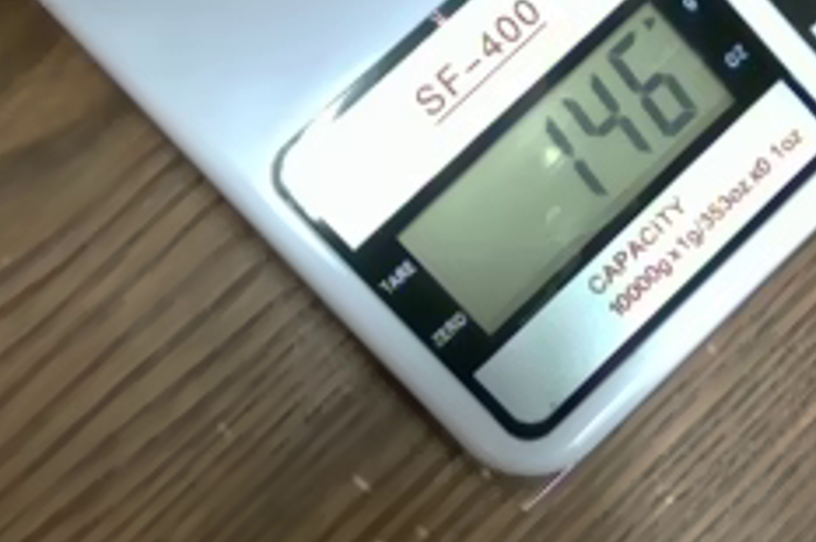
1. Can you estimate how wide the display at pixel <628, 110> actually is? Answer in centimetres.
1.9 cm
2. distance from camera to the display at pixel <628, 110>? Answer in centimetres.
16.8 cm
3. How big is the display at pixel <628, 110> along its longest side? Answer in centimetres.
5.1 cm
